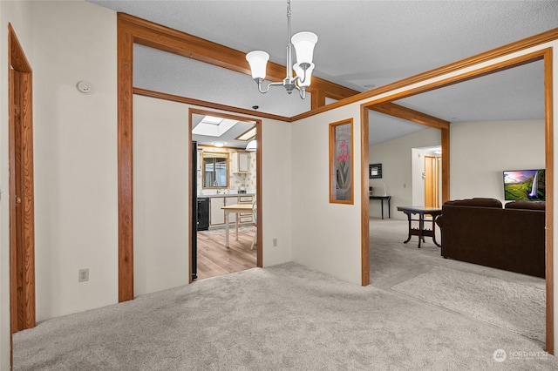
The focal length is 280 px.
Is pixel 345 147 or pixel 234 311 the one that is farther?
pixel 345 147

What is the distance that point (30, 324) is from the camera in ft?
6.83

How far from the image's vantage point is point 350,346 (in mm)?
1832

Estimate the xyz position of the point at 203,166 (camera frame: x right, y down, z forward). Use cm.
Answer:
(-205, -51, 754)

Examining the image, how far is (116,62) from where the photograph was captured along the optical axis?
8.26 feet

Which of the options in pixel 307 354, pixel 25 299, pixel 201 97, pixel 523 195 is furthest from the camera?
pixel 523 195

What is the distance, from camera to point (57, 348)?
72.0 inches

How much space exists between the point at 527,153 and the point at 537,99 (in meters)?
1.90

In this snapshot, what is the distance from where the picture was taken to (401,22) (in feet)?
8.76

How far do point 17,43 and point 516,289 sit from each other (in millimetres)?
4576

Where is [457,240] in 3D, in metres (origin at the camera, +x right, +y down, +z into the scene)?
(2.48, 0.77, 3.86)

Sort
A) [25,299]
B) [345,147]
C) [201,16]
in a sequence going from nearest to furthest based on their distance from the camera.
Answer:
1. [25,299]
2. [201,16]
3. [345,147]

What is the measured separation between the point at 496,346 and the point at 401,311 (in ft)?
2.13

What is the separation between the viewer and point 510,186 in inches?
243

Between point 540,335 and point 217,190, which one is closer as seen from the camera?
point 540,335

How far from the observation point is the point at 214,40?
3.06 metres

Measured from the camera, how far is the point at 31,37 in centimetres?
216

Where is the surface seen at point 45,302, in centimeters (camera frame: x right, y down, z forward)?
(-187, 94, 222)

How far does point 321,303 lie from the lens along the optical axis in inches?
98.6

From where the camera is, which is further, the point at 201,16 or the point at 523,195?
the point at 523,195

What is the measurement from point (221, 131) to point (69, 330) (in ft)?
17.5

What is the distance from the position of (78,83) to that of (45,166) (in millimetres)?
745

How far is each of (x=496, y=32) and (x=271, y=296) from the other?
3466 mm
